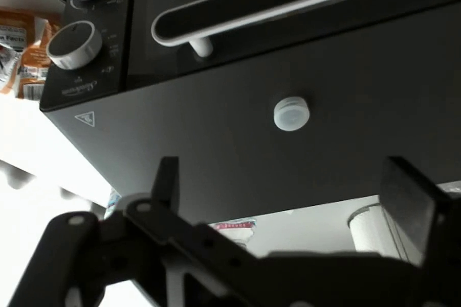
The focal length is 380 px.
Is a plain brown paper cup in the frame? Nope.
